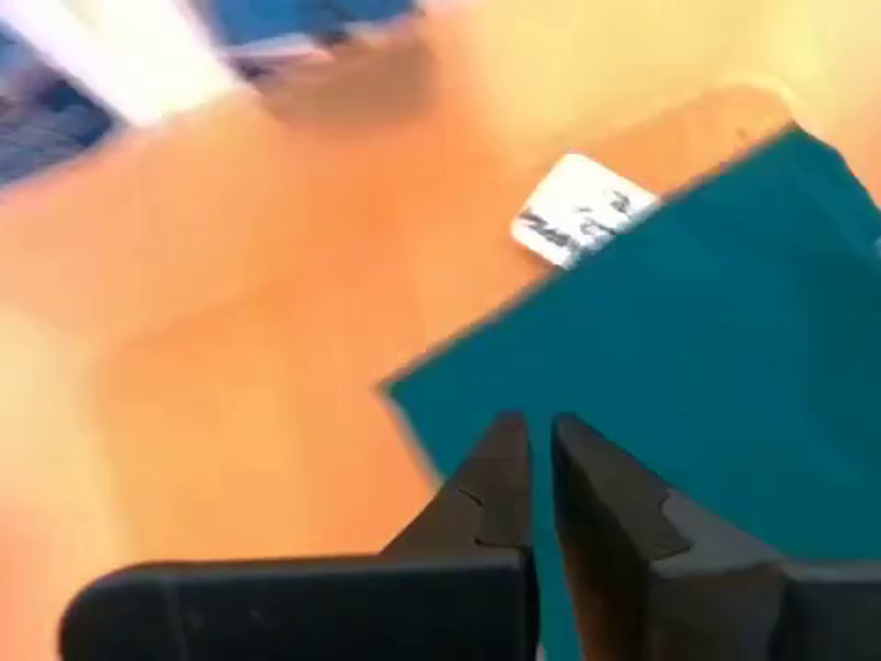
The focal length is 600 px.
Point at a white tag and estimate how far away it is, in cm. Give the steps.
Location: (580, 208)
Endpoints: (550, 262), (611, 170)
Size in the image = √((611 - 550)² + (262 - 170)²) = 110 px
Actual size ≈ 3.3 cm
Distance from the camera = focal length × actual size / size in the image = 600 × 3.3 / 110 = 18.0 cm
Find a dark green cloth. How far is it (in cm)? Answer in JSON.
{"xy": [760, 349], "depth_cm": 12.8}
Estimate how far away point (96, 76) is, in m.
0.154
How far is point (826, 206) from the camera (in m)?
0.128
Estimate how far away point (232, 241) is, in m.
0.180
